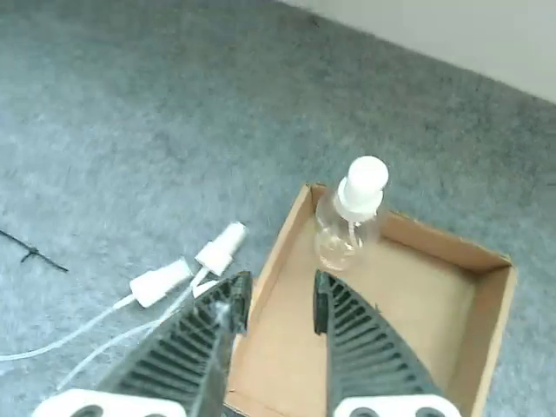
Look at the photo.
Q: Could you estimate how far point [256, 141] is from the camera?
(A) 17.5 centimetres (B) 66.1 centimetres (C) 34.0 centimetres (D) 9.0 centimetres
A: (C) 34.0 centimetres
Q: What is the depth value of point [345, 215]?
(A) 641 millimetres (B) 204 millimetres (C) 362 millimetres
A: (B) 204 millimetres
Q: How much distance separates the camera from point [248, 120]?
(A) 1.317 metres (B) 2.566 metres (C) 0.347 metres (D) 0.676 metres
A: (C) 0.347 metres
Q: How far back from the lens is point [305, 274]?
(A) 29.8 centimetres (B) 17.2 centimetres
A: (A) 29.8 centimetres
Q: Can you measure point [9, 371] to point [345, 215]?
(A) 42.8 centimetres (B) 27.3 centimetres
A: (B) 27.3 centimetres
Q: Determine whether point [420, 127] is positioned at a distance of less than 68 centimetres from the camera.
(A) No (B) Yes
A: (B) Yes
